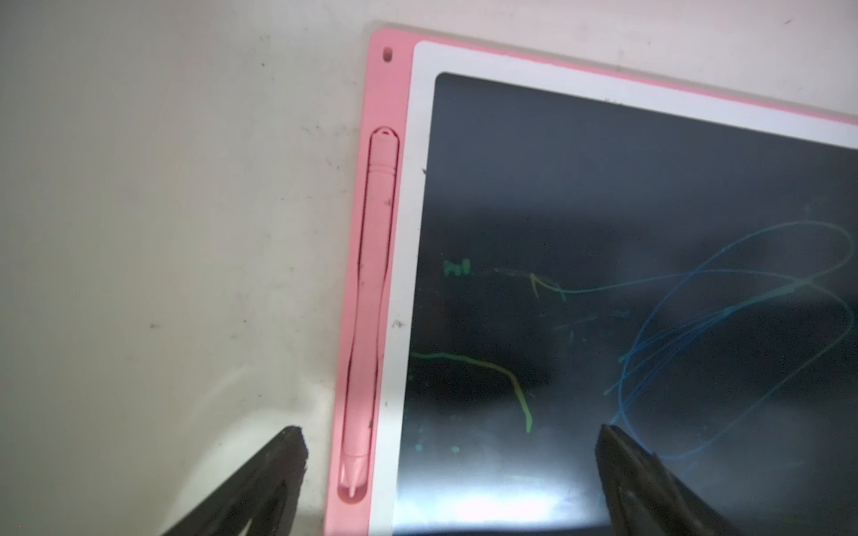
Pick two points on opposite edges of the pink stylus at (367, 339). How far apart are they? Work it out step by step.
Physical size ≈ 12.2 cm
Edges: (353, 499), (386, 127)
Size in the image = √((386 − 353)² + (499 − 127)²) = 373 px
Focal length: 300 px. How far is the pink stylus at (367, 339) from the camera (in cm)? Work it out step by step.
Depth = focal length × physical size ÷ size in the image = 300 × 12.2 ÷ 373 = 9.8 cm
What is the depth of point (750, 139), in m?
0.11
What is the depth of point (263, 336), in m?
0.11
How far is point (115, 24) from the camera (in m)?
0.10
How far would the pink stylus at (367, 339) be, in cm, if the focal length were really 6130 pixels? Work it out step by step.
Depth = focal length × physical size ÷ size in the image = 6130 × 12.2 ÷ 373 = 200.5 cm
